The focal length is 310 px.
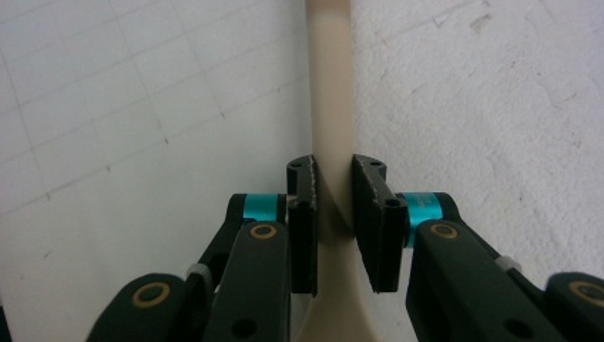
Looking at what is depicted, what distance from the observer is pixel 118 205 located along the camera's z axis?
113mm

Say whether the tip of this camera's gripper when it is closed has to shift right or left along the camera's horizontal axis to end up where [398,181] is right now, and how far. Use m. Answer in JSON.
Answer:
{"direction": "right", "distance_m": 0.027}

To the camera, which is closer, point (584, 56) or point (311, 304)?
point (311, 304)

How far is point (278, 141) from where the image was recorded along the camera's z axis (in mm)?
117

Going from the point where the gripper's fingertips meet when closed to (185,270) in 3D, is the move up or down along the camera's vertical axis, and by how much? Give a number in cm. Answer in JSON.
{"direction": "down", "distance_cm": 2.8}

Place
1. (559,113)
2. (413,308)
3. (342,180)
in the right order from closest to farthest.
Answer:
1. (413,308)
2. (342,180)
3. (559,113)

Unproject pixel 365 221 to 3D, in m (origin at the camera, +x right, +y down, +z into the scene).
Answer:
(0.017, 0.013, 0.081)

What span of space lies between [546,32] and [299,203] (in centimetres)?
13.0

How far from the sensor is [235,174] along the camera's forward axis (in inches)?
4.53

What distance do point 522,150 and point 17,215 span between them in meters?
0.189

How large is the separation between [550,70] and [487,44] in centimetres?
2.6

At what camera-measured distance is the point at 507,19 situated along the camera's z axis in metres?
0.127

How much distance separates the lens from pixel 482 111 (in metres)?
0.119

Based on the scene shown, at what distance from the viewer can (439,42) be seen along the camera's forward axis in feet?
0.410

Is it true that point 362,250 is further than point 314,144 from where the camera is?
No

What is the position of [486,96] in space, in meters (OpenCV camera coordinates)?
(0.072, -0.029, 0.120)

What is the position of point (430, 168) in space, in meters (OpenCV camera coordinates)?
(0.048, -0.001, 0.114)

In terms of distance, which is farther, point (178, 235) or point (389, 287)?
point (178, 235)

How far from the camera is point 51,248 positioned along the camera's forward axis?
11.1cm

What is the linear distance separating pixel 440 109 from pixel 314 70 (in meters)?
0.053

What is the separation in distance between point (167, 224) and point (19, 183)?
6.0 cm

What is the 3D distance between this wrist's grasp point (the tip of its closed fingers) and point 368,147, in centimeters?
2.2

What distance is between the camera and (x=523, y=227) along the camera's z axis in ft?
0.361

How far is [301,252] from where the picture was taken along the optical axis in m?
0.073

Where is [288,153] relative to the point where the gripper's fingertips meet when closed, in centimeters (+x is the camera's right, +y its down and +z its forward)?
(-1.4, -1.3, 0.4)

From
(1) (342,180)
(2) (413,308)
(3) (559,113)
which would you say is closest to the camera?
(2) (413,308)

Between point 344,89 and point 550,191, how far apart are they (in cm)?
8.5
